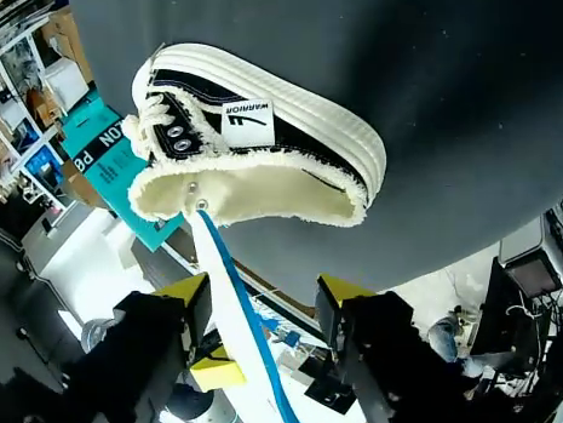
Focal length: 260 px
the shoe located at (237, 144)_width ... 11.7 cm
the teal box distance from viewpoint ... 45.6 cm
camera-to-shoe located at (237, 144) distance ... 15.6 cm
